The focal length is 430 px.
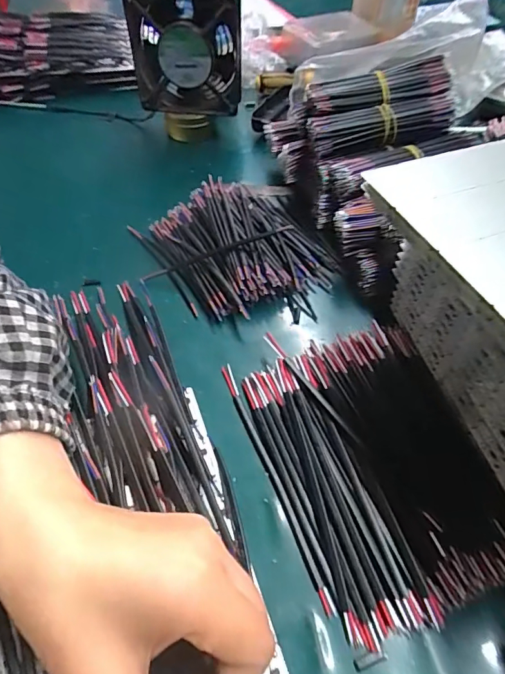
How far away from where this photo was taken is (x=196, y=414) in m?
0.294

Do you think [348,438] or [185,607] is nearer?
[185,607]

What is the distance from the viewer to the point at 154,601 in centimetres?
16.4

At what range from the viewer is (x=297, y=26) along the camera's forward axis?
664 millimetres

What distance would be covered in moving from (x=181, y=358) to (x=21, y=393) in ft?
0.424

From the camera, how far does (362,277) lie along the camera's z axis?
371 mm

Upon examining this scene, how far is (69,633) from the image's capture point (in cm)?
16.4

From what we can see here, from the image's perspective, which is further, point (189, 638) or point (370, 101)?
point (370, 101)

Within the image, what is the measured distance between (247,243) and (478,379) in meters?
0.211

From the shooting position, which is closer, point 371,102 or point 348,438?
point 348,438

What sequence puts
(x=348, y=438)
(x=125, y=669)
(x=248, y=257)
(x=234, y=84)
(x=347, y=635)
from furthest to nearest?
1. (x=234, y=84)
2. (x=248, y=257)
3. (x=348, y=438)
4. (x=347, y=635)
5. (x=125, y=669)

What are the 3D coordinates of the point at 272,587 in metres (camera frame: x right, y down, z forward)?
(0.012, 0.143, 0.246)

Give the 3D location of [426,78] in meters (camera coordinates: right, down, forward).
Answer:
(0.165, -0.245, 0.411)

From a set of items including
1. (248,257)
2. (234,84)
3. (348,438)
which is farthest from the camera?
(234,84)

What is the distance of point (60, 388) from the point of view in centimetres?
26.9

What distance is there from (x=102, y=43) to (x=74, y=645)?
74.1 centimetres

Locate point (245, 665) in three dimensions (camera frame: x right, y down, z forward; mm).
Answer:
(-3, 131, 172)

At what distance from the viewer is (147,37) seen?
502 mm

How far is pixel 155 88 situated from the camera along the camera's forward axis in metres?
0.509

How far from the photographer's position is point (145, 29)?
488 millimetres

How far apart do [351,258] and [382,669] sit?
0.281m

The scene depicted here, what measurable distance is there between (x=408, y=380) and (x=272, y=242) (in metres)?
0.173

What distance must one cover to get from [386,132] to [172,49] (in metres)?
0.261
